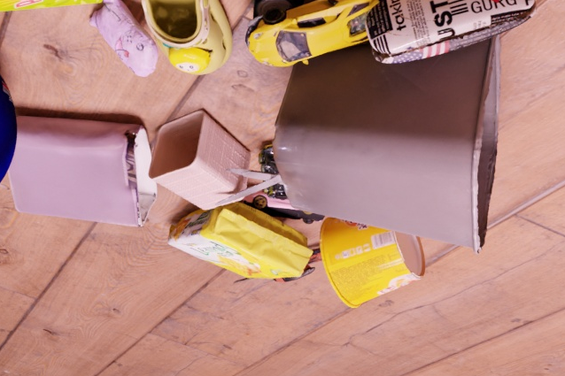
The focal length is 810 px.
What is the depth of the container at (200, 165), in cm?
110.5
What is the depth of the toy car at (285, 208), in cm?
119.5
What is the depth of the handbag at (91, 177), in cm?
115.6
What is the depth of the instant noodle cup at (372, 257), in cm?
117.5
